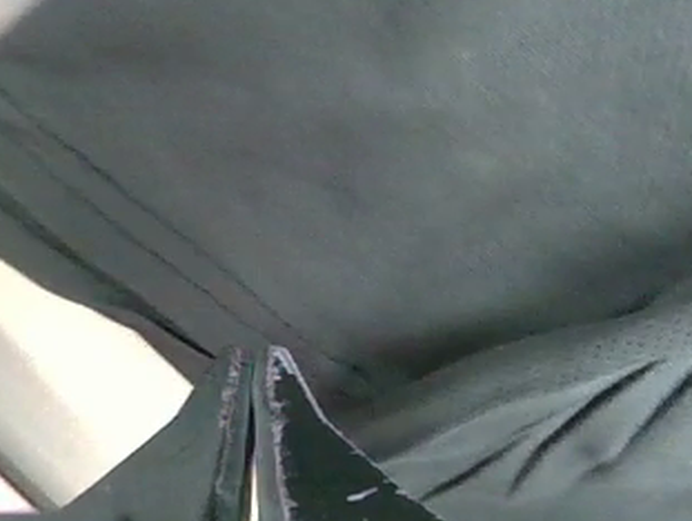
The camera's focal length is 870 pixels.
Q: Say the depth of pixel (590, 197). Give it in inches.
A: 5.9in.
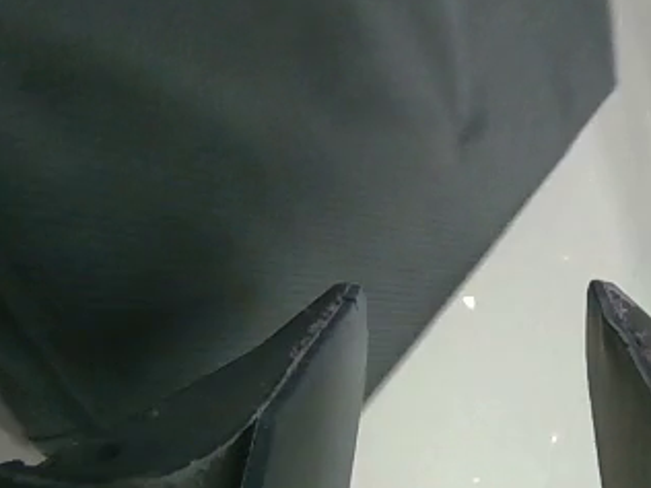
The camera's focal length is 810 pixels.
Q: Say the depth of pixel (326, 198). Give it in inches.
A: 7.2in.
